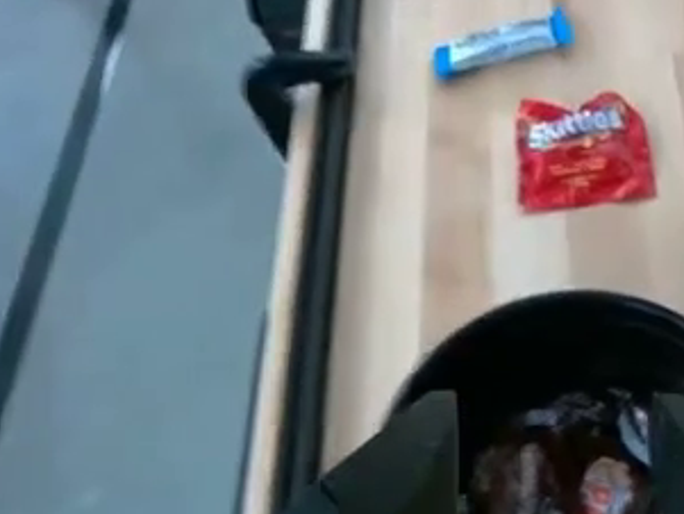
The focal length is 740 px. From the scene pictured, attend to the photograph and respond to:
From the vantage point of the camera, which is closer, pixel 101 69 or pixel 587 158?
pixel 587 158

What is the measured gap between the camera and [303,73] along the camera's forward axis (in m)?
0.510

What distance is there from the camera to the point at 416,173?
47.2 centimetres

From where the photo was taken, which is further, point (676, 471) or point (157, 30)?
point (157, 30)

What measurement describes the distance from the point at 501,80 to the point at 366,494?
0.448 meters

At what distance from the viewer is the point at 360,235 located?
46.4 centimetres

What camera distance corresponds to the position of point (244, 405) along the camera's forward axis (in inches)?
55.72

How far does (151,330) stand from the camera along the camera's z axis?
1586 mm

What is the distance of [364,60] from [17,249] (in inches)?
59.41

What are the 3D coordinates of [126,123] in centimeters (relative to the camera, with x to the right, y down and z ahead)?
(-50.3, -31.8, 193.0)

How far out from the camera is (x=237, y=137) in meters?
1.772

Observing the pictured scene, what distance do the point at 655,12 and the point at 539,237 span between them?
0.183 m

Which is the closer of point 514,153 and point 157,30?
point 514,153

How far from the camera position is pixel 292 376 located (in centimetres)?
41.8

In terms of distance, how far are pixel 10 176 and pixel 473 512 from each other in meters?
1.895

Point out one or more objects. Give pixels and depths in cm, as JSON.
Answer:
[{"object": "black bucket", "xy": [441, 367], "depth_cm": 28.3}]

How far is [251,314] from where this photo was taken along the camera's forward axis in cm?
151.0

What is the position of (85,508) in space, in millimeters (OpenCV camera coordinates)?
(-460, 463, 1441)
